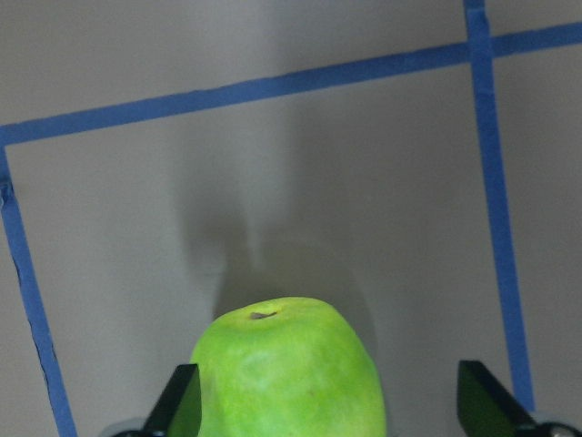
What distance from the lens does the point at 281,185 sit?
0.593 ft

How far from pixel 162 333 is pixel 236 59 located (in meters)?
0.126

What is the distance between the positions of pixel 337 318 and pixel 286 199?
2.13 inches

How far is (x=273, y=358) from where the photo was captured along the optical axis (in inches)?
6.00

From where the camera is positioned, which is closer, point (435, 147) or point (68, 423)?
point (435, 147)

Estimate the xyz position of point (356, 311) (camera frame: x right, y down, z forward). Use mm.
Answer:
(28, 41, 189)

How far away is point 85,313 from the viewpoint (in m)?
0.195

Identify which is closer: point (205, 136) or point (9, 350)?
point (205, 136)

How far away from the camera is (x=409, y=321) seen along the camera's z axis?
0.189 meters

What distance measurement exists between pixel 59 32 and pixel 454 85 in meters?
0.167

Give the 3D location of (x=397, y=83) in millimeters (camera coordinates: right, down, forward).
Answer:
(43, -56, 173)

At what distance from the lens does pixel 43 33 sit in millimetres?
178

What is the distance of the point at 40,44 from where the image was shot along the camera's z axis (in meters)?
0.179

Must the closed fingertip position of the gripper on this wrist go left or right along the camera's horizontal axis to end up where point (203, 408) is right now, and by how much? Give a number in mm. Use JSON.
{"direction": "left", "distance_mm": 45}

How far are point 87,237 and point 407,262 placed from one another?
0.468 feet

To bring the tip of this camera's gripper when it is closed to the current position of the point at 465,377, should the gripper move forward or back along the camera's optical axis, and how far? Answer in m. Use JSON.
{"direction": "back", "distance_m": 0.022}

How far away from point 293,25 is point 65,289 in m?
0.155

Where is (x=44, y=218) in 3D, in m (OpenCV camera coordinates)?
(-0.111, -0.001, 0.188)

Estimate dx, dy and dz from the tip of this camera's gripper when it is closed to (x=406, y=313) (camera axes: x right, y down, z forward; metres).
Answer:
(0.038, -0.016, 0.029)

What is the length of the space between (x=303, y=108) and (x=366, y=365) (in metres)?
0.107

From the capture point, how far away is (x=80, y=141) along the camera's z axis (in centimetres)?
18.2

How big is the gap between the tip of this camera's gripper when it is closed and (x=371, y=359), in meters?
0.041

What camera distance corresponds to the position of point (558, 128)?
17.4 cm

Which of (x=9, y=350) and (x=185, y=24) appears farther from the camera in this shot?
(x=9, y=350)

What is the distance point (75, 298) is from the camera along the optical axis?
0.635ft
